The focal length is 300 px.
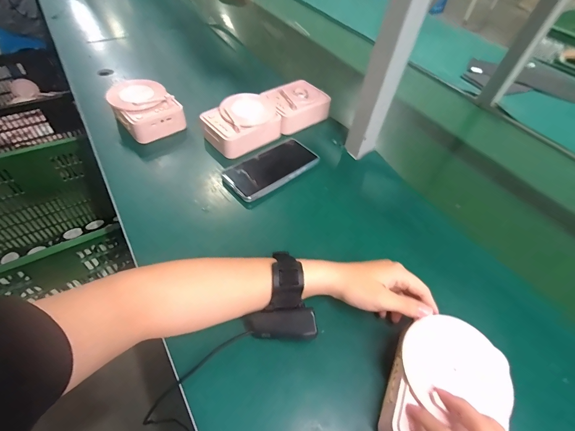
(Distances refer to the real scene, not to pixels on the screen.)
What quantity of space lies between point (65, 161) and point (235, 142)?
89.6 cm

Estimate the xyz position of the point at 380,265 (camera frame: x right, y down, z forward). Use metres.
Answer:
(0.109, 0.059, 0.348)

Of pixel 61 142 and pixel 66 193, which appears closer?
pixel 61 142

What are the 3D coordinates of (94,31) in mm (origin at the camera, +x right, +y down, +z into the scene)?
(-776, -743, 1190)

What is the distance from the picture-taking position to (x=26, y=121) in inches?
47.20

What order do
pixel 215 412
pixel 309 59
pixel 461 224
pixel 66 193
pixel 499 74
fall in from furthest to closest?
1. pixel 309 59
2. pixel 66 193
3. pixel 461 224
4. pixel 499 74
5. pixel 215 412

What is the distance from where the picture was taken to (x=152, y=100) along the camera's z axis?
21.01 inches

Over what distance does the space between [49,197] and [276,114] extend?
1.059 meters

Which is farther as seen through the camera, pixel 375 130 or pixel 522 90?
pixel 522 90

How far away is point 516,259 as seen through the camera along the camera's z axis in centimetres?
71.3

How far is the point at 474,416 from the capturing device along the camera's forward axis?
23.9cm

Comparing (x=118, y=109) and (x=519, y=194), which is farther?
(x=519, y=194)

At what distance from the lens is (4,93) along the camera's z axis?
135.1 cm

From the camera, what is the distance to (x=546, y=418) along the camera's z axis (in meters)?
0.361

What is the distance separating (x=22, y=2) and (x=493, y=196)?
6.568 ft

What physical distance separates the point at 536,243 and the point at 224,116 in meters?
0.758

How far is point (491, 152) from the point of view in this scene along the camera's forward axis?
2.564ft

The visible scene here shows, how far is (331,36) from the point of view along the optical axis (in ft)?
4.434

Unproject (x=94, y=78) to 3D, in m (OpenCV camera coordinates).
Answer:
(-0.445, -0.317, 0.684)

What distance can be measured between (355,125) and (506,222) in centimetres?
53.0

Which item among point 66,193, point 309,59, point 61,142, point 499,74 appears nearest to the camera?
point 499,74

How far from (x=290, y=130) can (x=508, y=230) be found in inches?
24.01

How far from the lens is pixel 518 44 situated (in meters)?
0.635
